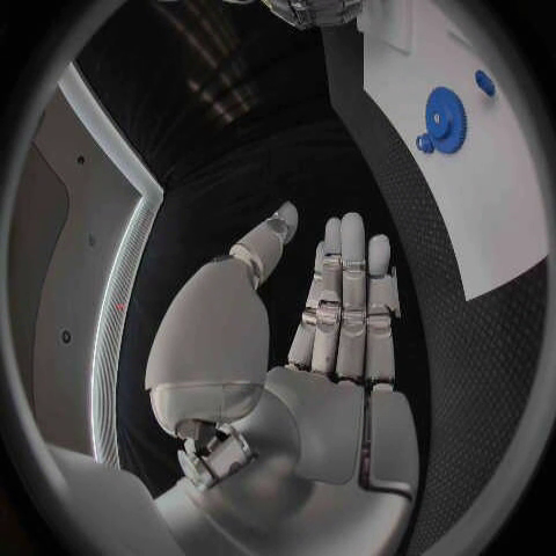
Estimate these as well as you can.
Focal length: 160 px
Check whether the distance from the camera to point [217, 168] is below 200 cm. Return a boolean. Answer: True
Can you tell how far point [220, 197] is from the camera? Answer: Approx. 97.0 cm
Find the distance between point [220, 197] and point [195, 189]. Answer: Approx. 35.0 cm
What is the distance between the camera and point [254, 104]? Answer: Approx. 87.9 cm
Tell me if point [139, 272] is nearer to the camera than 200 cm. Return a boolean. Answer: True
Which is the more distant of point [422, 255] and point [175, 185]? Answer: Point [175, 185]
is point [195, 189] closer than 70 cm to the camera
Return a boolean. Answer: False
